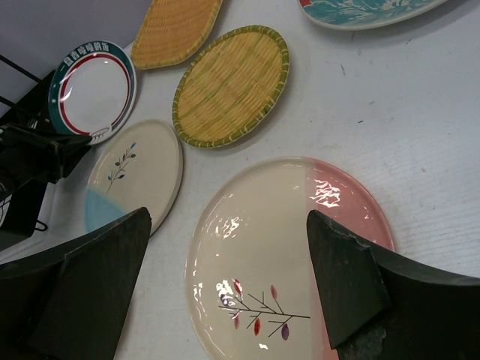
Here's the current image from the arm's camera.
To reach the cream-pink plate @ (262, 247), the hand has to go right.
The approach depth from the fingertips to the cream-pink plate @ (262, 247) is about 2.0 inches.
